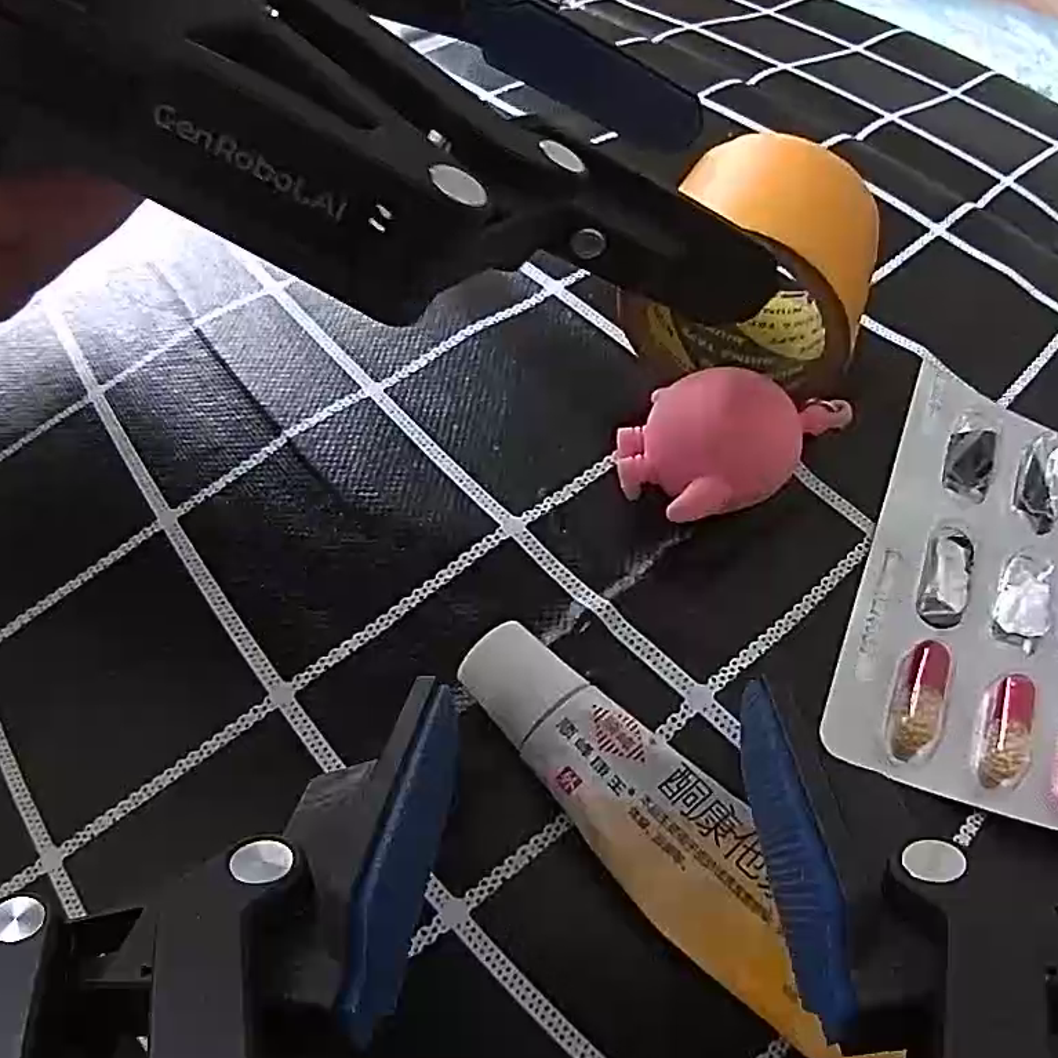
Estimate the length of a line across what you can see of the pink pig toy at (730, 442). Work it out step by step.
Physical span ≈ 2.8 cm
Endpoints: (669, 383), (779, 490)
Span in pixels = √((779 − 669)² + (490 − 383)²) = 153 px
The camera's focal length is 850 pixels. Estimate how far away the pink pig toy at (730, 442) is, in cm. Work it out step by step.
Depth = focal length × physical span / span in pixels = 850 × 2.8 / 153 = 15.6 cm
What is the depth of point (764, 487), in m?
0.15
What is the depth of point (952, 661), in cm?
14.2
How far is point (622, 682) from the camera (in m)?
0.14
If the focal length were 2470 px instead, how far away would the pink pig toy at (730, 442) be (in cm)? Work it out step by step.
Depth = focal length × physical span / span in pixels = 2470 × 2.8 / 153 = 45.2 cm
